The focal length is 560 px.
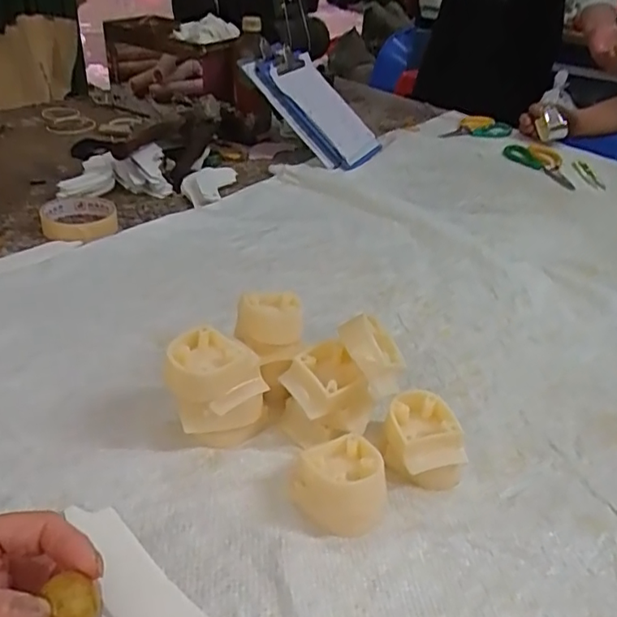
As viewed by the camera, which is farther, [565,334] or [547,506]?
[565,334]

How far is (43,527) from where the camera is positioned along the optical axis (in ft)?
0.82

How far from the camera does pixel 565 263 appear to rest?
27.25 inches

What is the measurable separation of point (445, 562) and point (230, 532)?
0.14m

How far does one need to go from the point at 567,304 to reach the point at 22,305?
565 mm

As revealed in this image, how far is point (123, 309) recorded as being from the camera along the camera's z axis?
541 mm

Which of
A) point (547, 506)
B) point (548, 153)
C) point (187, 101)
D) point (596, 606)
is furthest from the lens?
point (548, 153)

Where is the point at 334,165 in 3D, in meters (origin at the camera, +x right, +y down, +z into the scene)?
(0.045, -0.244, 0.944)

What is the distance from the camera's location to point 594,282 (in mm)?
659

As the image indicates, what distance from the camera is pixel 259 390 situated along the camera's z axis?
0.40 m

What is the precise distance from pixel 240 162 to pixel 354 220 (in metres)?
0.30

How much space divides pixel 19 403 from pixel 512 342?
0.45m

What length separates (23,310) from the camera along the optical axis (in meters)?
0.52

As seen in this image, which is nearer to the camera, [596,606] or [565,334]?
[596,606]

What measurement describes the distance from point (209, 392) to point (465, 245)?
45.7 cm

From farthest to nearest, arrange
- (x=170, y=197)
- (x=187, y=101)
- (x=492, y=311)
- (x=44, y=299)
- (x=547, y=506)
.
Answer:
1. (x=187, y=101)
2. (x=170, y=197)
3. (x=492, y=311)
4. (x=44, y=299)
5. (x=547, y=506)

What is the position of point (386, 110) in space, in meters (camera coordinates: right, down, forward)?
(0.192, -0.486, 1.360)

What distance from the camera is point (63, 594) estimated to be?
0.727ft

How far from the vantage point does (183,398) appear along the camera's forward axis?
369mm

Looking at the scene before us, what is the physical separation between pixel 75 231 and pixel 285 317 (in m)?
0.33

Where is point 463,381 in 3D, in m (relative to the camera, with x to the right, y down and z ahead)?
(0.140, 0.066, 0.500)

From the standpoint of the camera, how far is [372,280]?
0.64 meters

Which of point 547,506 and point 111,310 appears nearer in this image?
point 547,506
